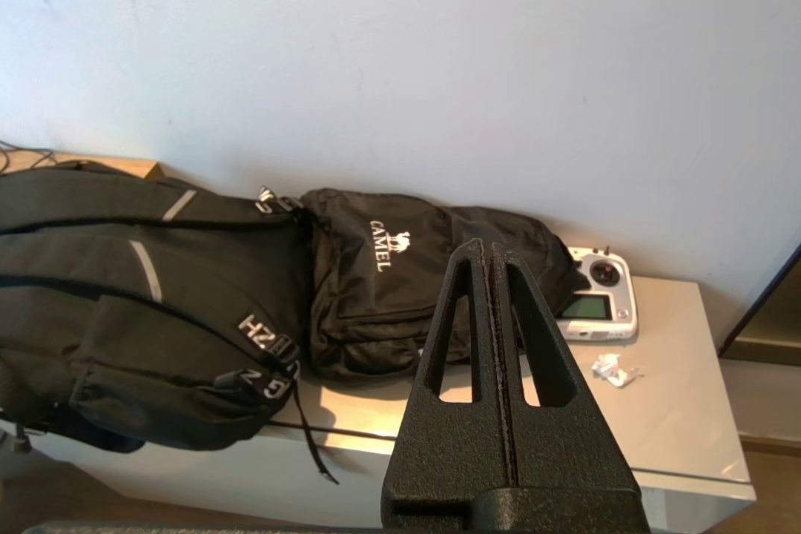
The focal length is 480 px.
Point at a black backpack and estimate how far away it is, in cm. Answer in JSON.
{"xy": [141, 275], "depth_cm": 48.4}
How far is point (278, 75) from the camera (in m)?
0.620
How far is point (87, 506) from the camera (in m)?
1.022
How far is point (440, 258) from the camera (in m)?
0.663
